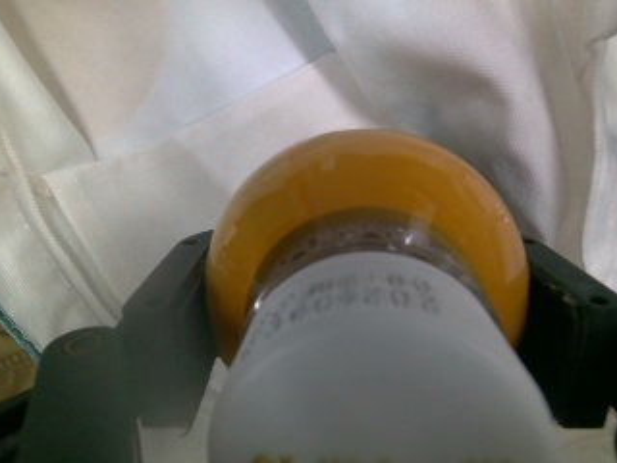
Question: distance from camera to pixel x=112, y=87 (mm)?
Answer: I'd estimate 197 mm.

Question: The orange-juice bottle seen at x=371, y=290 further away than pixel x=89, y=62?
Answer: no

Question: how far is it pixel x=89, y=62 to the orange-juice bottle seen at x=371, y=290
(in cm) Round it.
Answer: I get 20 cm.

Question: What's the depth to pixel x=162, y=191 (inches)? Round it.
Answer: 8 in, roughly.

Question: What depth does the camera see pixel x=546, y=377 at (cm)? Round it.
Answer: That's 8 cm.

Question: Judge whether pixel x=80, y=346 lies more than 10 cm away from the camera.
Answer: no

